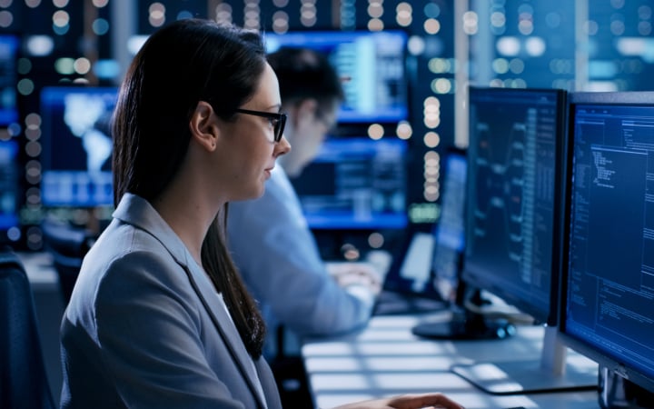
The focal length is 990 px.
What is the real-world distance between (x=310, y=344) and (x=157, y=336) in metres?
1.09

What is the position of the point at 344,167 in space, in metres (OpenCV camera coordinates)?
(0.07, -0.14, 3.62)

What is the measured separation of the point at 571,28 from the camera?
309 centimetres

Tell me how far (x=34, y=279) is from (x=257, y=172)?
209 centimetres

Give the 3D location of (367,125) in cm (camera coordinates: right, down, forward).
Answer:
(15, -29, 362)

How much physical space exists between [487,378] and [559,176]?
1.42 feet

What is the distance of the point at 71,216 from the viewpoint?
3670 millimetres

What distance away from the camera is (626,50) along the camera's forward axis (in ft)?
9.75

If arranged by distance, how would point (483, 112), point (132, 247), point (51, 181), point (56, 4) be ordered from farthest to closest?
1. point (56, 4)
2. point (51, 181)
3. point (483, 112)
4. point (132, 247)

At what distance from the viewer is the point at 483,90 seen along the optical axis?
212cm

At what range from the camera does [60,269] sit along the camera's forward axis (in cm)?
252

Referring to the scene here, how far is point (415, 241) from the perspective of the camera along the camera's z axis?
2.99m

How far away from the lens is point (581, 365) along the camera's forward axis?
6.50 feet

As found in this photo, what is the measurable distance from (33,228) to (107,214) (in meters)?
0.30

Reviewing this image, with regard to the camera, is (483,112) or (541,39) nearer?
(483,112)

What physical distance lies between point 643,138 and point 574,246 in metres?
0.29

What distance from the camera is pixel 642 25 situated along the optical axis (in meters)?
2.79

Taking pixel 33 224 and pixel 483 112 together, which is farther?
pixel 33 224

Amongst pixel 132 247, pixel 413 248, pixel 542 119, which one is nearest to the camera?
pixel 132 247

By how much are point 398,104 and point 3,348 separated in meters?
2.32

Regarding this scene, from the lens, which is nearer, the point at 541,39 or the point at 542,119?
the point at 542,119

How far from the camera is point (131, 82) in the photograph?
1.48 metres

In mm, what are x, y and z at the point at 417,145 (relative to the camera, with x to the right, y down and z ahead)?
(344, -223, 3750)
